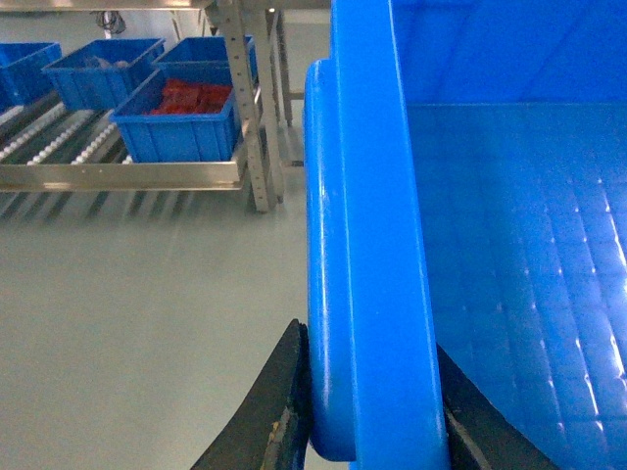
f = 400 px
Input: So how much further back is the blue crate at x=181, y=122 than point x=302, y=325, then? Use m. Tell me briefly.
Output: About 1.034 m further away.
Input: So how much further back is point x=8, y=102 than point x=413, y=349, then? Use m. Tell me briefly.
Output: About 1.479 m further away.
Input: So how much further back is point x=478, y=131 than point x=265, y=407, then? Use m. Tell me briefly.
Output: About 0.207 m further away.
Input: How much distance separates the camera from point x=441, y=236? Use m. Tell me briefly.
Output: About 0.253 m from the camera.
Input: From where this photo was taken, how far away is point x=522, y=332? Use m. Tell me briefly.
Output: I'd estimate 0.229 m.
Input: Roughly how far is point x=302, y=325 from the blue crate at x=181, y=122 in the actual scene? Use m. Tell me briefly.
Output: Best guess: 1.168 m.
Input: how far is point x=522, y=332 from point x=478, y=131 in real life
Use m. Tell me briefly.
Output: Roughly 0.139 m in a straight line.
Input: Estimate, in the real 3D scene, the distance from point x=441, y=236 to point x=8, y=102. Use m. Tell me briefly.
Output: Looks like 1.922 m.
